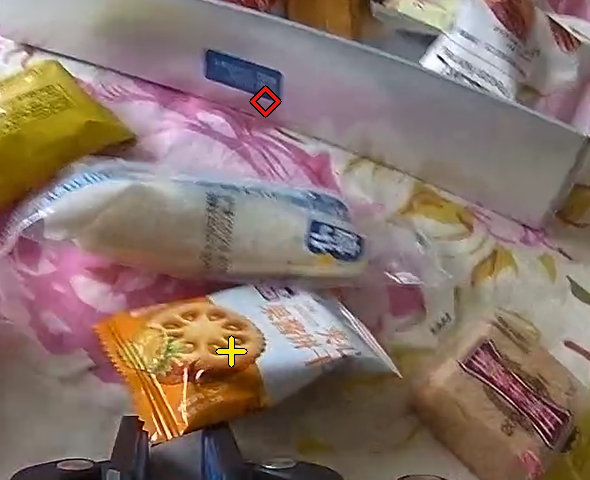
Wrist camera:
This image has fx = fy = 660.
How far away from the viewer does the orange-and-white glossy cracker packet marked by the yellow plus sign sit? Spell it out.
Six inches
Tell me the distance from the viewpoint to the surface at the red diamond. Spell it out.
Ten inches
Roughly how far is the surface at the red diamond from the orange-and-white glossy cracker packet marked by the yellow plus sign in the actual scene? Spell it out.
Five inches
